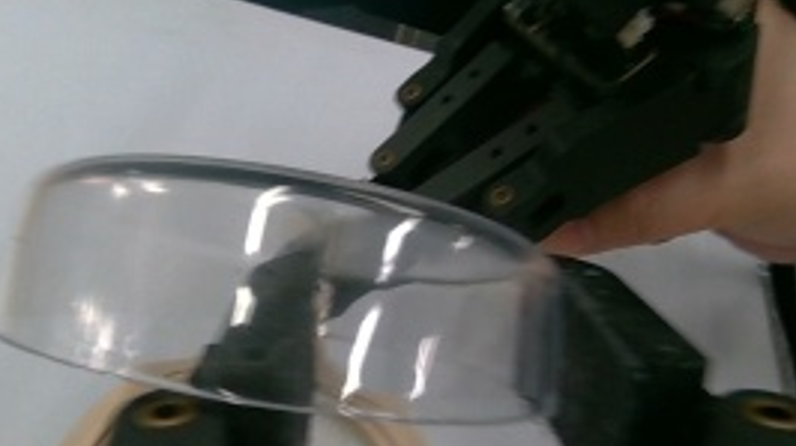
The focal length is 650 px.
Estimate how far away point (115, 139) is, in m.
0.290
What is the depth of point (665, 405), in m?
0.076
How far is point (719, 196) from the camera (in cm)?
17.3
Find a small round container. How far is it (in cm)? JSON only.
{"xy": [327, 288], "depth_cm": 8.2}
